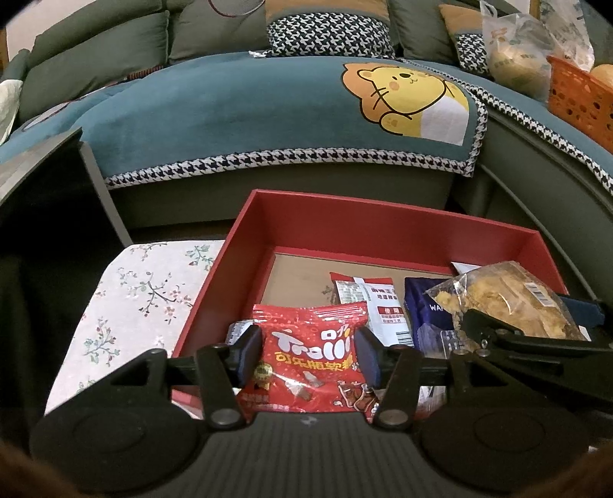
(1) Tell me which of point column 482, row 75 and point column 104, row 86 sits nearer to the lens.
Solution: point column 482, row 75
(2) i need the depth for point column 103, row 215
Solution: 41.8 cm
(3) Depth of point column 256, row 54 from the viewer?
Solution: 59.2 cm
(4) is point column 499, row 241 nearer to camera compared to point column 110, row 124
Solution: yes
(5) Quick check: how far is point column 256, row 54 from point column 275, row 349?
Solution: 76.1 cm
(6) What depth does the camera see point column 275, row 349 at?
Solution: 14.2 cm
